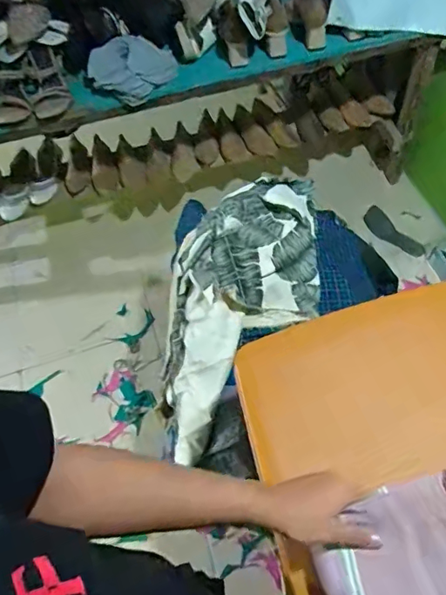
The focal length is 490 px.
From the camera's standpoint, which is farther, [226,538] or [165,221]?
[165,221]

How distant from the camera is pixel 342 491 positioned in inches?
19.27

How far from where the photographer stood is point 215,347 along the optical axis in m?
0.886

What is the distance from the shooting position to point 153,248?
71.51 inches

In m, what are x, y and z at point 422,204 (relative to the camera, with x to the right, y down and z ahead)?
(0.685, -0.320, 1.610)

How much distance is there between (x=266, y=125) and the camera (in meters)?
1.533

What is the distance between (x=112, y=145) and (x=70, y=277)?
45.9 cm

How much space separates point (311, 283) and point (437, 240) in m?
0.915

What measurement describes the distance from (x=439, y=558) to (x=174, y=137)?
141.6cm

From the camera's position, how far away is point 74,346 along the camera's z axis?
1510mm

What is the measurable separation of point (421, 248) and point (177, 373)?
99.7 cm

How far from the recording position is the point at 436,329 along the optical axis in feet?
2.000

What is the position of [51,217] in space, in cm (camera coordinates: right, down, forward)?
(-57.3, -27.4, 167.9)

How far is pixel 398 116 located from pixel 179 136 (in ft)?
2.414

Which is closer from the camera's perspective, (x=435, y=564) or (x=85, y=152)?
(x=435, y=564)

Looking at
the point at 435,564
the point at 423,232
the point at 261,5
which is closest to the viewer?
the point at 435,564

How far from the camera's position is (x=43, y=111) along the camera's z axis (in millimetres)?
1102

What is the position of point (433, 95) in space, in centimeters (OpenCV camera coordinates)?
(63.5, -61.1, 139.9)

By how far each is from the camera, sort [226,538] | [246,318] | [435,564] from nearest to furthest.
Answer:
[435,564] < [246,318] < [226,538]

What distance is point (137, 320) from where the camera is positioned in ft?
5.038

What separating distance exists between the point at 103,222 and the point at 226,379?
3.429ft

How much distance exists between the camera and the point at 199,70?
3.747ft
